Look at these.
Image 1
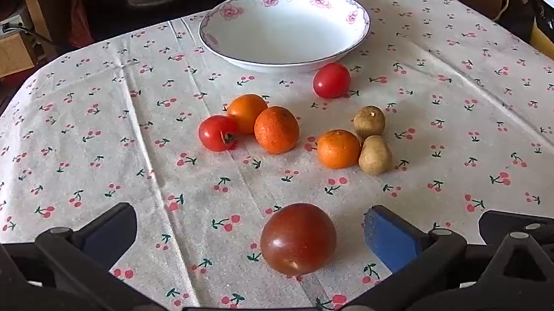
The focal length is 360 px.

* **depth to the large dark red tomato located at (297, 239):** 173 millimeters
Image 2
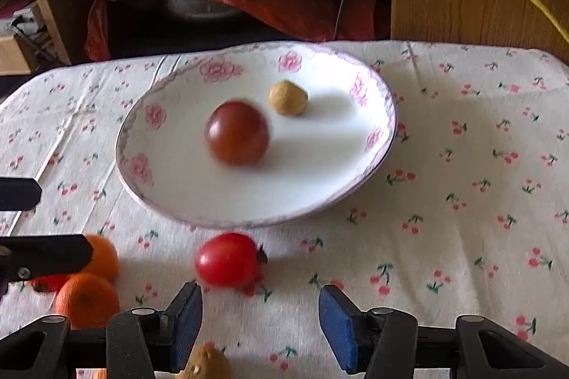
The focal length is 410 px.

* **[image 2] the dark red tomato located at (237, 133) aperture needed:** 38 millimeters
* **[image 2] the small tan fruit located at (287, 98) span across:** 28 millimeters
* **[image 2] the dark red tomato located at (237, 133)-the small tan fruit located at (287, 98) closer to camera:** The dark red tomato
